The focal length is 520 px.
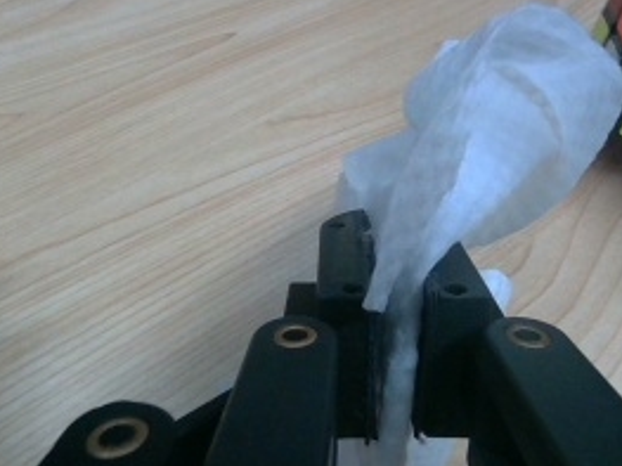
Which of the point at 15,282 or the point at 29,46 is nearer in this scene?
the point at 15,282

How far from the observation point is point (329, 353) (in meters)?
0.07

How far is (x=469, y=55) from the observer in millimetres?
93

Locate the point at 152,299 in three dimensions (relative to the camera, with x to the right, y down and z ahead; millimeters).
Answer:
(-43, 18, 143)

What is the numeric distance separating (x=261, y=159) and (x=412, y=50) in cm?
9.7

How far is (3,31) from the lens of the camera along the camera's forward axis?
21.8 cm

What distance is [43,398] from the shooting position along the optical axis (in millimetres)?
124

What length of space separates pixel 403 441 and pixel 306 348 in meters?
0.03

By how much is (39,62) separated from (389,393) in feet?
0.65

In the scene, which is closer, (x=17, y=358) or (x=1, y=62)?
(x=17, y=358)

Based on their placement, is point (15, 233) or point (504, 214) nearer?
point (504, 214)

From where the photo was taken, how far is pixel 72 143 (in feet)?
0.59

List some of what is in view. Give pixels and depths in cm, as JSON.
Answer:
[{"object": "white wipe", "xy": [493, 133], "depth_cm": 8.6}]

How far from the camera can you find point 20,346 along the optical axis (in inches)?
5.21

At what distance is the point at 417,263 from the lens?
8.2cm

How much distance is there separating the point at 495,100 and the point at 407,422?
5.6 centimetres

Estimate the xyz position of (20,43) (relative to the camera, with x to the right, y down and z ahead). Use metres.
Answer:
(-0.118, -0.077, 0.213)

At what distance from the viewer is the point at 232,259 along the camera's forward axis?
0.501 feet
